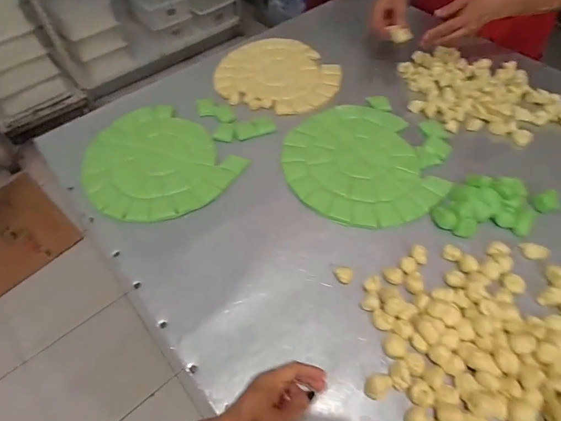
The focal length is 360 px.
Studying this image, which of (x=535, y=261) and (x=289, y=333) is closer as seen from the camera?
(x=289, y=333)

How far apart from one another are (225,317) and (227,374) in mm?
82

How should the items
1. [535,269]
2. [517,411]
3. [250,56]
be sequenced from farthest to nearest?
[250,56] > [535,269] > [517,411]

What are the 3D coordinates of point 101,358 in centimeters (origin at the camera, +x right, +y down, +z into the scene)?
(-62.7, 51.7, 126.4)

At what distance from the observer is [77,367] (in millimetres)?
1240

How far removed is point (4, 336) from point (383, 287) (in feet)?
5.388

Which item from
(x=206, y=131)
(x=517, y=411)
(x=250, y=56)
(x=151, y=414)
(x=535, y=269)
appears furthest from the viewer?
(x=151, y=414)

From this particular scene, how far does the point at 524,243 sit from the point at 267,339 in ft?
1.522

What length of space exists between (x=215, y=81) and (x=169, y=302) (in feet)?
1.784

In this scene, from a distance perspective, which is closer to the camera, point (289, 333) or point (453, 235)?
point (289, 333)

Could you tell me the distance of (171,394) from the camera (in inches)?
50.16

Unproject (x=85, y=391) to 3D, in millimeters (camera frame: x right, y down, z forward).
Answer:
(-661, 613, 1227)

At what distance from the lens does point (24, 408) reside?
1450 mm

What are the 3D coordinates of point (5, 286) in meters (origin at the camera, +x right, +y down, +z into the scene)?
(-1.169, 0.321, 1.528)

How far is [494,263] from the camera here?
1.896 feet

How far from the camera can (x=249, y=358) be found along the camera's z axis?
510mm

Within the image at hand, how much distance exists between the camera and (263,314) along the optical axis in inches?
21.49

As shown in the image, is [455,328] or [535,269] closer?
[455,328]

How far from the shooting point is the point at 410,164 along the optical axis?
2.295ft

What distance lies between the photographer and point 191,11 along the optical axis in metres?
2.371

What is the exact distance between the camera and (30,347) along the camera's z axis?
1.445 meters

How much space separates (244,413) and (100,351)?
108.7 centimetres

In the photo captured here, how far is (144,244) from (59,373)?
93.6 cm
